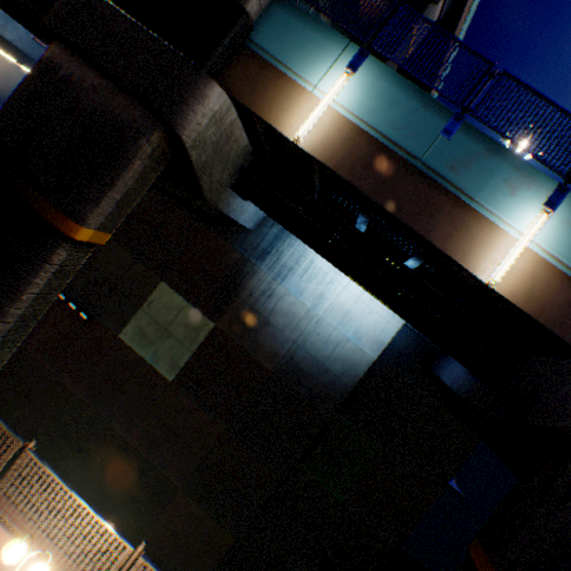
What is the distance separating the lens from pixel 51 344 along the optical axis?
65.2 feet

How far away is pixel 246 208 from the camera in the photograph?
623 inches

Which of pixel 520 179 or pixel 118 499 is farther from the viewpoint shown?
pixel 118 499

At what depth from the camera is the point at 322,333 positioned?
18.2m

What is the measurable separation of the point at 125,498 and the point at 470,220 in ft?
58.2

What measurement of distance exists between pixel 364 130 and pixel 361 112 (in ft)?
1.30

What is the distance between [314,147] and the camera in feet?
30.9

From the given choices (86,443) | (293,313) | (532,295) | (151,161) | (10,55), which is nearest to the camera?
(532,295)

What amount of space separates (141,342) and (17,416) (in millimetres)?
6315

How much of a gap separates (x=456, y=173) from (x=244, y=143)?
5779mm

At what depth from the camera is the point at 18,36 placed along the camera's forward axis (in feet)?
64.7

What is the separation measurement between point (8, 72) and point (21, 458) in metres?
65.8

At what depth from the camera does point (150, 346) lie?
19.2 metres

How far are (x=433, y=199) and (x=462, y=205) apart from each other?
1.98 ft

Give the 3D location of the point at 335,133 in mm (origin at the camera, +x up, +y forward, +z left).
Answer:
(3338, 9368, -1100)

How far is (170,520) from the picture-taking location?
19.0 meters

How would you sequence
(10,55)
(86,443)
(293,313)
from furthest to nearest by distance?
(10,55), (86,443), (293,313)

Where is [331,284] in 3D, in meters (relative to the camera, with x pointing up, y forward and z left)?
(0.12, 18.13, -1.91)

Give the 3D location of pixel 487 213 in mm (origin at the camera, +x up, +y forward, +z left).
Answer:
(1510, 8873, -4195)

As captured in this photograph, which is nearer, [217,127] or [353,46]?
[353,46]

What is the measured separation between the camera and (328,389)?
18099mm

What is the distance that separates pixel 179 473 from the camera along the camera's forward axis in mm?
18958
